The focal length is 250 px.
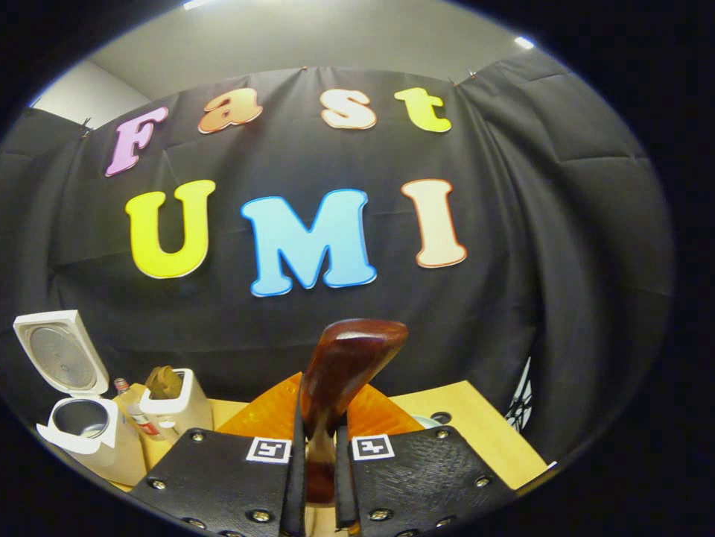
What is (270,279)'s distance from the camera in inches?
24.70

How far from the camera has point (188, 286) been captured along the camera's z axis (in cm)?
57.2

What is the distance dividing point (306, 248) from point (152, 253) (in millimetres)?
486

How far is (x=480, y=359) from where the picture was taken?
0.720 meters

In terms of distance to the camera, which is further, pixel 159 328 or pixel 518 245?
pixel 518 245

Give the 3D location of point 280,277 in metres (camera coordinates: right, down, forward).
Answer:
(-0.209, 0.029, 0.633)

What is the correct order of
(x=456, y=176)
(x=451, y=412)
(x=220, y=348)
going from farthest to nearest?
1. (x=456, y=176)
2. (x=220, y=348)
3. (x=451, y=412)

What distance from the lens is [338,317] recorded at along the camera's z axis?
668 mm

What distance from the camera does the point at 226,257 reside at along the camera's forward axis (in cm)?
59.8

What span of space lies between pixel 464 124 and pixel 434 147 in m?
0.274

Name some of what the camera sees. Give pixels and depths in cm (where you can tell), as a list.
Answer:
- toaster [179,403]: 31.2 cm
- rice cooker [82,429]
- wooden spoon [350,358]: 7.2 cm

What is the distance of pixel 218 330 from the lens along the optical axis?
59.6 centimetres

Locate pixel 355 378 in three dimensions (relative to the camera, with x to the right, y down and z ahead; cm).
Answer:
(0.1, 4.2, 7.4)

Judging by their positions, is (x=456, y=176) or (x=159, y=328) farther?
(x=456, y=176)

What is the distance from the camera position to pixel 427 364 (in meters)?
0.709

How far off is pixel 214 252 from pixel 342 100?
74.7 centimetres

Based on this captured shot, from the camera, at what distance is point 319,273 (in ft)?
2.158

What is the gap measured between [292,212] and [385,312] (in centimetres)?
41.6
